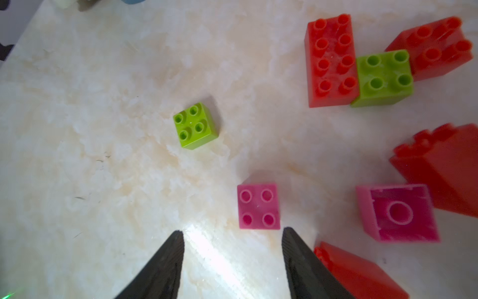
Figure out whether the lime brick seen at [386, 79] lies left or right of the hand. right
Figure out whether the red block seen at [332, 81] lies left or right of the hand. right
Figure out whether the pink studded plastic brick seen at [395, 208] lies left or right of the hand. right
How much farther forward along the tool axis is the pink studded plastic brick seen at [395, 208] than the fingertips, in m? approximately 0.019 m
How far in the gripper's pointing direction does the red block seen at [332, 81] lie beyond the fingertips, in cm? approximately 7.5 cm
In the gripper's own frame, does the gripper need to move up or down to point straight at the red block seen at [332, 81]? up
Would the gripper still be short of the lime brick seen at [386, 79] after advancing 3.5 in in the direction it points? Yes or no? no
